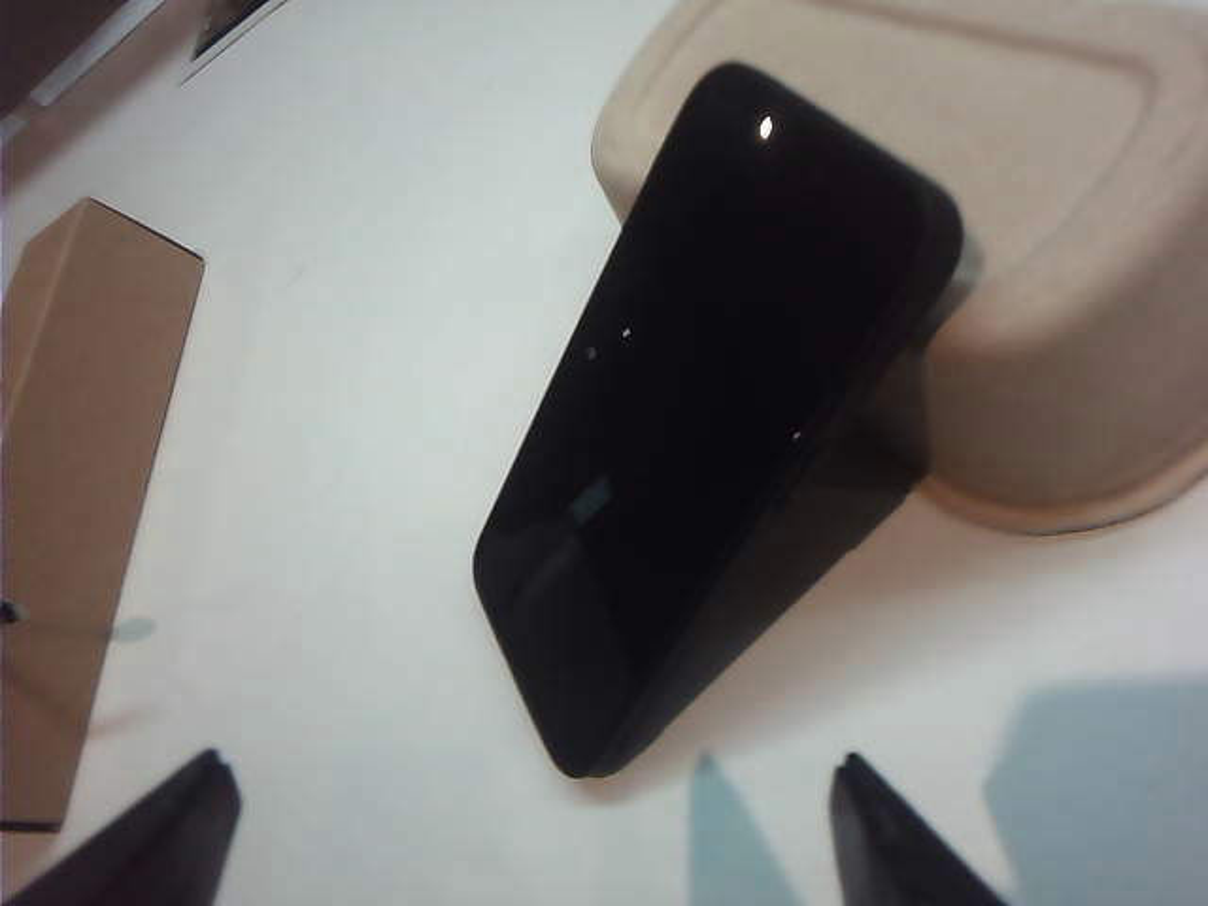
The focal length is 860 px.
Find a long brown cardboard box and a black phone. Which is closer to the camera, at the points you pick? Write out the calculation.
Long brown cardboard box: at (102, 291), depth ~ 43.3 cm
Black phone: at (689, 463), depth ~ 18.9 cm
Compare the depths: 18.9 < 43.3
Closer: black phone
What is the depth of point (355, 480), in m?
0.332
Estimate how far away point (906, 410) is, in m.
0.185
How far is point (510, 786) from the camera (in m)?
0.238
